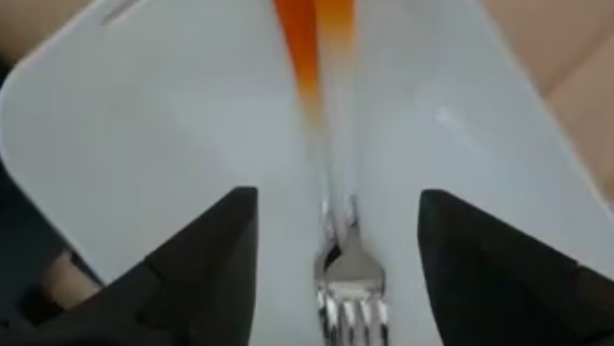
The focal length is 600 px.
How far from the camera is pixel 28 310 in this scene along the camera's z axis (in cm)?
25.5

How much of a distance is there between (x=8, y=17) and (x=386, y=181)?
0.547 ft

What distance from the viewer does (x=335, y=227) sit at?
0.256 metres

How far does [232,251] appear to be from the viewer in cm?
8.0

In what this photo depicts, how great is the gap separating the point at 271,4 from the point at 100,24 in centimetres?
6.7

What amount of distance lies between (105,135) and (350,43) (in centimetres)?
10.5

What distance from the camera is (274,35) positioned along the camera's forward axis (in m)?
0.232

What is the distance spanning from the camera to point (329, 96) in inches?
9.40

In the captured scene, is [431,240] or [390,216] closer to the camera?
[431,240]

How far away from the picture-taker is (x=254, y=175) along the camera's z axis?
25.2cm

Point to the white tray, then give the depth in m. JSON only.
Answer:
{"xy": [162, 129], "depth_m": 0.243}

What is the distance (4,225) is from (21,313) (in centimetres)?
4.3

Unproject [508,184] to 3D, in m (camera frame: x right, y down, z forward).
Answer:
(0.085, 0.005, 0.257)

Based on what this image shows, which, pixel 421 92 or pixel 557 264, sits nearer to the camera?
pixel 557 264

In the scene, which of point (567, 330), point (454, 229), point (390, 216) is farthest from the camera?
point (390, 216)

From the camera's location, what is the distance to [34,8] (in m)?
0.226

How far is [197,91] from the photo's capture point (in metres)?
0.238

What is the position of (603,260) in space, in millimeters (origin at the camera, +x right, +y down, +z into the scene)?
(131, 38, 270)
